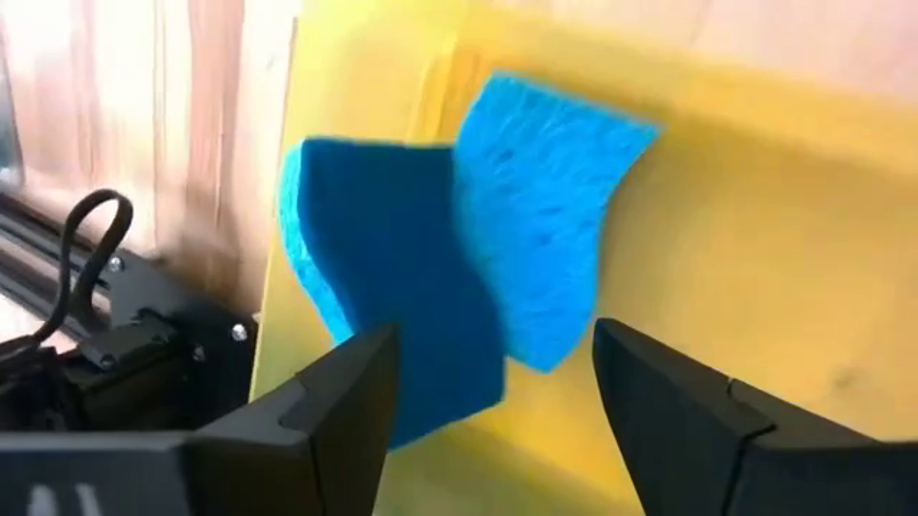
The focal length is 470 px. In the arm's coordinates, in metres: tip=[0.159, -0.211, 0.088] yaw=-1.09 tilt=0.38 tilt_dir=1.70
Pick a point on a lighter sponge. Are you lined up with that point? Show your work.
Lighter sponge: pixel (552, 215)
Going straight down, the gripper lands at: (550, 283)
Error right in the image ≈ 0.001 m
Error up in the image ≈ 0.023 m
Image right, in the arm's axes = (cos(yaw), sin(yaw)) = (cos(-1.09), sin(-1.09)) = (0.462, -0.887)
Image up, in the arm's axes = (-sin(yaw), cos(yaw)) = (0.887, 0.462)
Move = error right * image right + error up * image up = 0.001 * (0.462, -0.887) + 0.023 * (0.887, 0.462) = (0.021, 0.010) m
Goal = tip + move = (0.159, -0.211) + (0.021, 0.010) = (0.180, -0.201) m
Distance to move = sqrt(0.021^2 + 0.010^2) = 0.023 m
Lined up (within 0.02 m)? 0.023 >= 0.02, so no
